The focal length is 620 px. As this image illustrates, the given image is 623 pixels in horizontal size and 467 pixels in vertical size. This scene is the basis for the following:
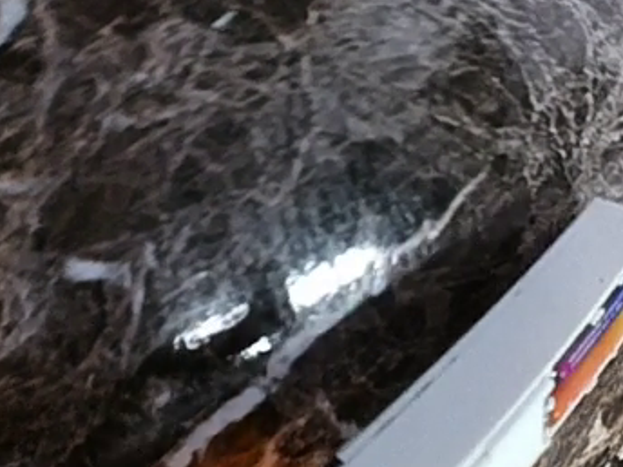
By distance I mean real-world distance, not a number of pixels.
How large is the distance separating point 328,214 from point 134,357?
1.74 inches

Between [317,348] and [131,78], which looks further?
[317,348]

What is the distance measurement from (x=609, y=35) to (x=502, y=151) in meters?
0.06

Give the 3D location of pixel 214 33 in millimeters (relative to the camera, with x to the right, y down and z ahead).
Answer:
(-16, -32, 97)

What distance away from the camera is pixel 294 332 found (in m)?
0.12

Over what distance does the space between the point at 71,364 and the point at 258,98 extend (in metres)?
0.06

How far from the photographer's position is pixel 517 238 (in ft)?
0.49

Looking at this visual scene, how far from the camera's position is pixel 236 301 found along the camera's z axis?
111 millimetres

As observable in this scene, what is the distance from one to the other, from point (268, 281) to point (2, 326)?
4.8cm

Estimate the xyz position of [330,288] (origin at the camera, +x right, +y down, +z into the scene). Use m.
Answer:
(0.004, 0.011, 0.121)

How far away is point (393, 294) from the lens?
13.0cm

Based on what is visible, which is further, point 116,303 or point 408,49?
point 408,49

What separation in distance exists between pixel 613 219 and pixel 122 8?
0.12 m

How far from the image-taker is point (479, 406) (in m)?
0.11

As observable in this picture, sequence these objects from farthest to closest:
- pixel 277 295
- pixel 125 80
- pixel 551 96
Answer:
1. pixel 551 96
2. pixel 277 295
3. pixel 125 80

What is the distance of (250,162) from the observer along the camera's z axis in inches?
4.18

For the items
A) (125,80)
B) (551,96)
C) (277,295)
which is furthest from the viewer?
(551,96)

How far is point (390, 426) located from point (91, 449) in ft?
0.18

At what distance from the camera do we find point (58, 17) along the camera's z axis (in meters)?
0.08

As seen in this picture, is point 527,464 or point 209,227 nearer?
point 209,227

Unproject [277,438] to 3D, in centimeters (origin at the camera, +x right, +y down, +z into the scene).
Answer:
(-0.7, 4.2, 12.2)

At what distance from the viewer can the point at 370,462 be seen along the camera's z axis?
107 mm

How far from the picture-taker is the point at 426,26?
12.0 cm
